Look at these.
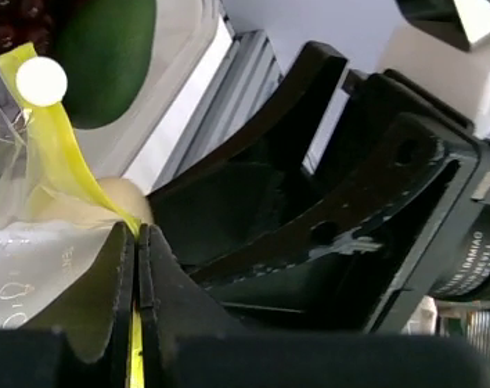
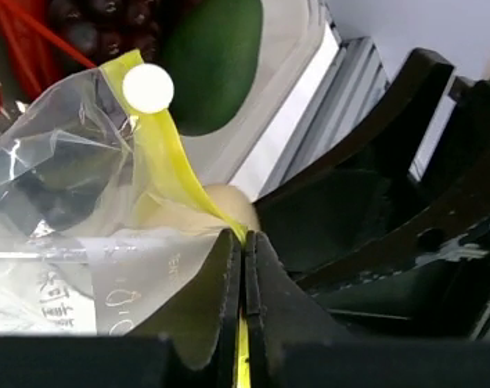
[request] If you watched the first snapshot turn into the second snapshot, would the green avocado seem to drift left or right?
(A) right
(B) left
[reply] (A)
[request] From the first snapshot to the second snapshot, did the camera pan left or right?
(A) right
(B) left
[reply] (B)
